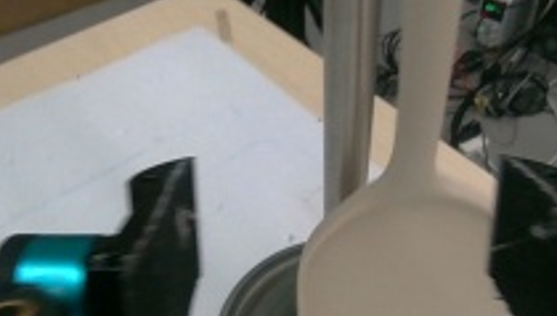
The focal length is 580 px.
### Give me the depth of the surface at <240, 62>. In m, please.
0.545m

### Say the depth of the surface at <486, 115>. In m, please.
1.435m

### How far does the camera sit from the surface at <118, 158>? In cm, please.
46.2cm

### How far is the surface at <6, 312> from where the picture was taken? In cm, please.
6.5cm

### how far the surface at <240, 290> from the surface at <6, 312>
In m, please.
0.307m

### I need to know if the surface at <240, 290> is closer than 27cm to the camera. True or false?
false

